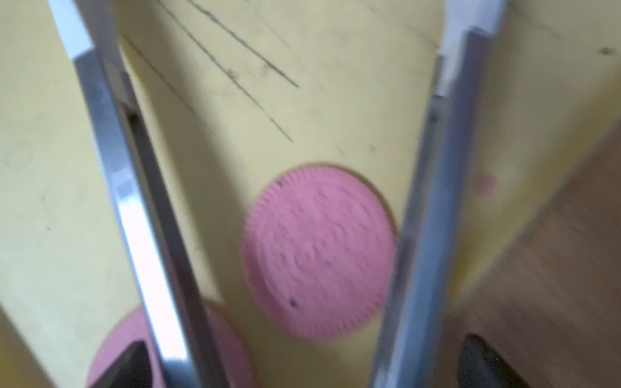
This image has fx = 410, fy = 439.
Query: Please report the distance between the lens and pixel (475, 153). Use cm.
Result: approx. 12.3 cm
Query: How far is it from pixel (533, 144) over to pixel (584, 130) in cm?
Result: approx. 1.7 cm
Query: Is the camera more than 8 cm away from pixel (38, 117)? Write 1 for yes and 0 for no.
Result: 1
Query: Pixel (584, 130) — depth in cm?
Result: approx. 12.7 cm
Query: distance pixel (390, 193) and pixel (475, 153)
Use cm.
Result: approx. 2.8 cm
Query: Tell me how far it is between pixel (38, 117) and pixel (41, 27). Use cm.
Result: approx. 2.7 cm
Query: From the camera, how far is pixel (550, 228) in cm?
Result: approx. 12.4 cm
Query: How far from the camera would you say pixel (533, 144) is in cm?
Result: approx. 12.5 cm
